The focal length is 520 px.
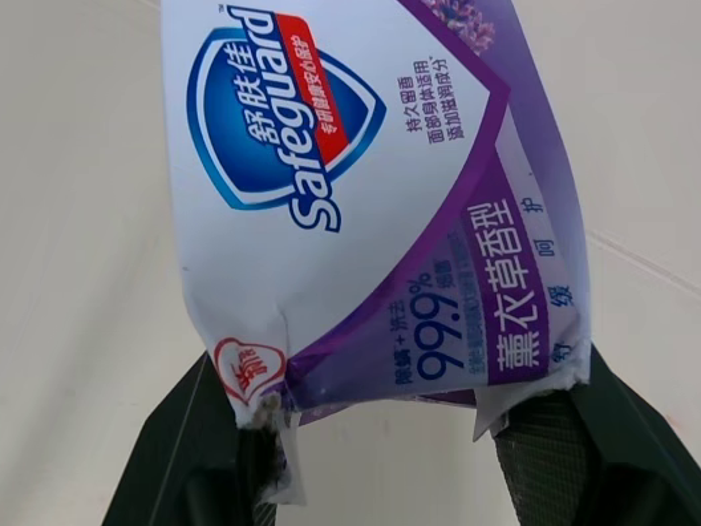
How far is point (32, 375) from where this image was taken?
12.7 centimetres

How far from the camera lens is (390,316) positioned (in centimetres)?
6.7

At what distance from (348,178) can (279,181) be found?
0.010 m

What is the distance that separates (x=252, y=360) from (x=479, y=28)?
0.245ft

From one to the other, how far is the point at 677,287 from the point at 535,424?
150 millimetres

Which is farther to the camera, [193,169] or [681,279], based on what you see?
[681,279]

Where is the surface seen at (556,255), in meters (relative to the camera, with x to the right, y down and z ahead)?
(0.027, -0.001, 0.069)

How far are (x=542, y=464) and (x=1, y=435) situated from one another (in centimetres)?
12.2

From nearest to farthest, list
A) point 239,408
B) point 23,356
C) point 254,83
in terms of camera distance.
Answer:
point 239,408 → point 254,83 → point 23,356

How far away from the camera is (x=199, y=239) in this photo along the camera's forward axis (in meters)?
0.073

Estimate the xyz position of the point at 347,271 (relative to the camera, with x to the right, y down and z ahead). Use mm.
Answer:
(0, 1, 70)

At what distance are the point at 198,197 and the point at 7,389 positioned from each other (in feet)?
0.290

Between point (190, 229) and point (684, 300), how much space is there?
18.3 cm

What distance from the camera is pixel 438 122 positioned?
0.272ft

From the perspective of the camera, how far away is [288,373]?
0.210ft

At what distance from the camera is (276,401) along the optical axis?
0.064 meters

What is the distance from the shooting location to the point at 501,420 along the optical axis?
0.079 meters

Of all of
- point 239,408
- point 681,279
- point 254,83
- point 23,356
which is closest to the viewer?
point 239,408

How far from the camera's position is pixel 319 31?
0.095 meters

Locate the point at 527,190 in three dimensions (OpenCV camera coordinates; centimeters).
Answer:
(2.5, -1.0, 7.4)

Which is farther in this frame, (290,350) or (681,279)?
(681,279)

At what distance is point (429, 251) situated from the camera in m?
0.070

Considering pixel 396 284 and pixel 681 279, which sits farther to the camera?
pixel 681 279
